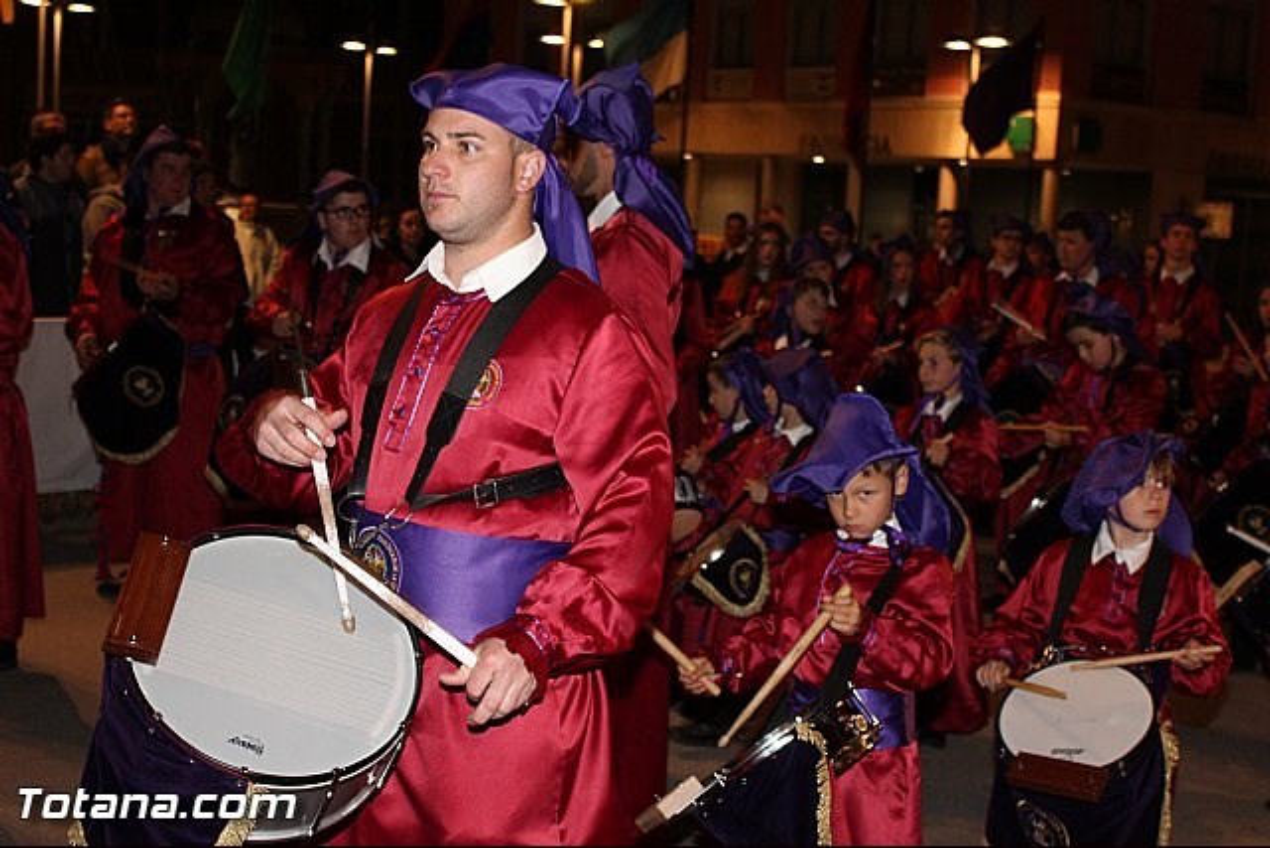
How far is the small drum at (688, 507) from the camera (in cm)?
650.0
